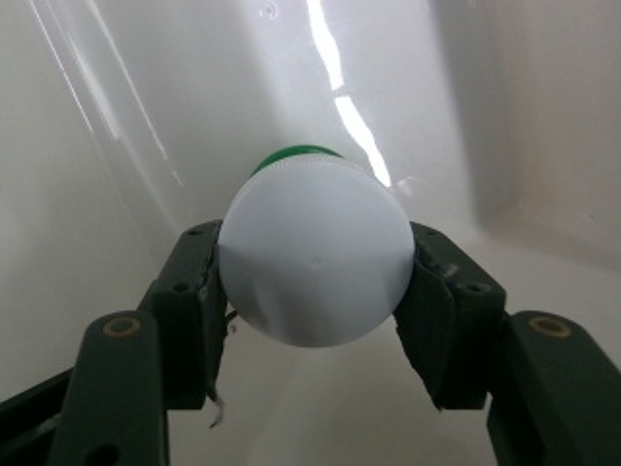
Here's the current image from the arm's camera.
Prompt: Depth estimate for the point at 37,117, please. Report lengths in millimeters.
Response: Roughly 128 mm from the viewpoint.

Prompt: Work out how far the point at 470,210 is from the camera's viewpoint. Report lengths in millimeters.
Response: That's 175 mm.

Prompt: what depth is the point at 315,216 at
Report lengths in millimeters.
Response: Somewhere near 84 mm.

